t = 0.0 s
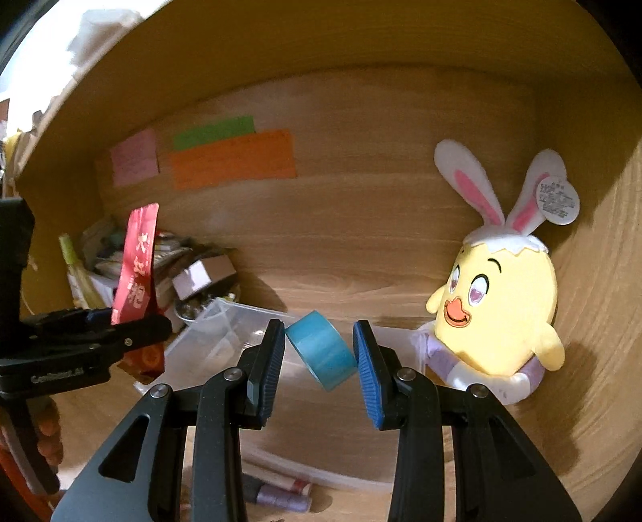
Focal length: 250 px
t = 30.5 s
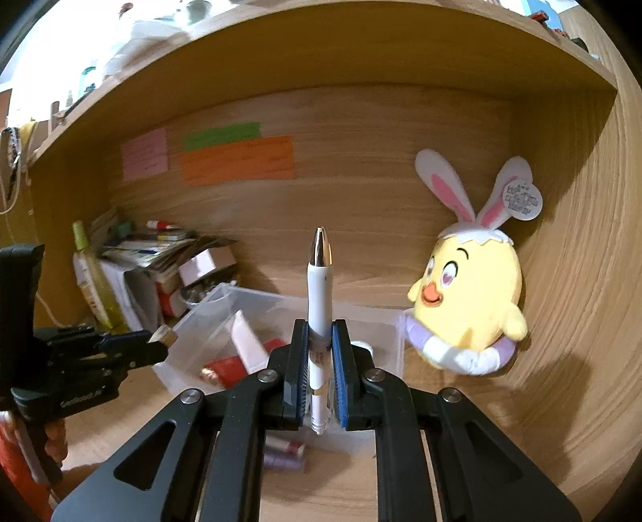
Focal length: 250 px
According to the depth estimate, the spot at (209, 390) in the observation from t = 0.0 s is 2.6 in from the camera.
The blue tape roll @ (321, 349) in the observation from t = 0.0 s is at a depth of 4.0 in.
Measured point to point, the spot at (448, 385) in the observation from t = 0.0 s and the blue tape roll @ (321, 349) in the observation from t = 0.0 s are 6.2 in apart.
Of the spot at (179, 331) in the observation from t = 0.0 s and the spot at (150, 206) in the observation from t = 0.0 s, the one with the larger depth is the spot at (179, 331) in the observation from t = 0.0 s.
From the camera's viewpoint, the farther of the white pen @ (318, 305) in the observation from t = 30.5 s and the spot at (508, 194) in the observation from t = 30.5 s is the spot at (508, 194) in the observation from t = 30.5 s.
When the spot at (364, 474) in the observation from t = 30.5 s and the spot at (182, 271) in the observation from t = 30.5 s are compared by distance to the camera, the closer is the spot at (364, 474) in the observation from t = 30.5 s.
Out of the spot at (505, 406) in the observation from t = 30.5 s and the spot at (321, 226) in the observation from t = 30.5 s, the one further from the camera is the spot at (321, 226) in the observation from t = 30.5 s.
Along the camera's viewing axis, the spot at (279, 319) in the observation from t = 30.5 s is 13.4 in out.
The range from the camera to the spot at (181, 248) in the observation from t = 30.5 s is 14.8 in.
